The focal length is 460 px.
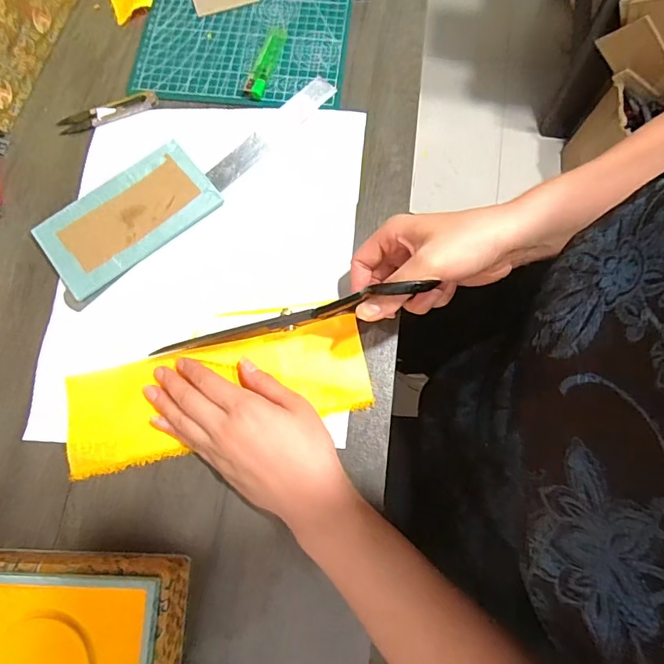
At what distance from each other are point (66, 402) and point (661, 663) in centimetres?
41.8

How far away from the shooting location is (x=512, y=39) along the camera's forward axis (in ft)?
4.74

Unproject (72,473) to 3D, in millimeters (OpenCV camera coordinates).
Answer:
(-209, 113, 368)

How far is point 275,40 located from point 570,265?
385 mm

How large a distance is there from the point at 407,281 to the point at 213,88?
0.32 metres

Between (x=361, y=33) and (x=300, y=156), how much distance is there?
0.17 m

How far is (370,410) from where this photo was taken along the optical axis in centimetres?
37.5

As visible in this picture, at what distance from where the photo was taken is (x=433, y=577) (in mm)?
310

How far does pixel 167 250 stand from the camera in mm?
412

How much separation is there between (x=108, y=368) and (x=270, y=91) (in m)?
0.31

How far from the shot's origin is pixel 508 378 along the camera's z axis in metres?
0.38

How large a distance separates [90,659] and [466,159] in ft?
4.31

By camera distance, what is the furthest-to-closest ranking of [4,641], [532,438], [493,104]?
[493,104]
[4,641]
[532,438]

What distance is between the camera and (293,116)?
0.45 m

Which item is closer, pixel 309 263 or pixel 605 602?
pixel 605 602

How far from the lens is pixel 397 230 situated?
342 mm

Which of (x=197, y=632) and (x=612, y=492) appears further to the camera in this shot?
(x=197, y=632)

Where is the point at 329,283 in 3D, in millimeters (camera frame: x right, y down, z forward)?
(-2, -43, 407)

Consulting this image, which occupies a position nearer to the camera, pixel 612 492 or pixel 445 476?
pixel 612 492

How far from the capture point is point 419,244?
32.9cm

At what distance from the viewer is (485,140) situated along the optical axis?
1.29 meters

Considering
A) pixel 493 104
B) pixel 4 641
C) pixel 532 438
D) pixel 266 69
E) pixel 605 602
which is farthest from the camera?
pixel 493 104

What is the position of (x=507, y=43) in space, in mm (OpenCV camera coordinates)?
(560, -916, 1454)
